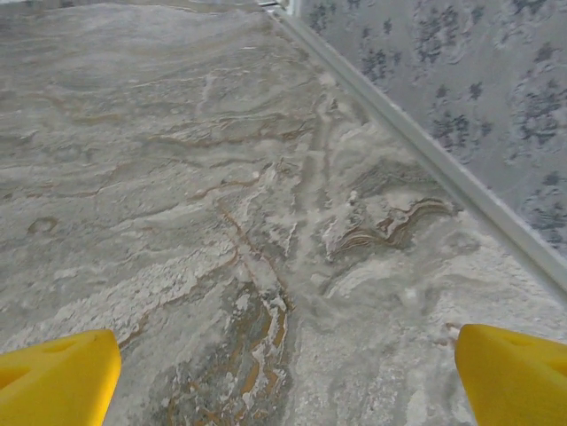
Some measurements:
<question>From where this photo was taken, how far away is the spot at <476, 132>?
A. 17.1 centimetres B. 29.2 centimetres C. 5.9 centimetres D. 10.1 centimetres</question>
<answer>B</answer>
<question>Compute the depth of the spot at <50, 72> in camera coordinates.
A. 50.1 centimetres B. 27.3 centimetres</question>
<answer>B</answer>
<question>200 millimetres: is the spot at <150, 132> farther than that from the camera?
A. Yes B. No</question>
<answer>A</answer>
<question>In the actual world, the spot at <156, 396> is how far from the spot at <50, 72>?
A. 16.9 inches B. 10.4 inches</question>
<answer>B</answer>
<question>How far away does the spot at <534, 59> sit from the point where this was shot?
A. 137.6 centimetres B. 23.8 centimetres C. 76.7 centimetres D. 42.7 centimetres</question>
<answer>B</answer>
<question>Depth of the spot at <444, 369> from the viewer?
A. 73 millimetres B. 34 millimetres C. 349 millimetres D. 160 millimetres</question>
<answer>D</answer>
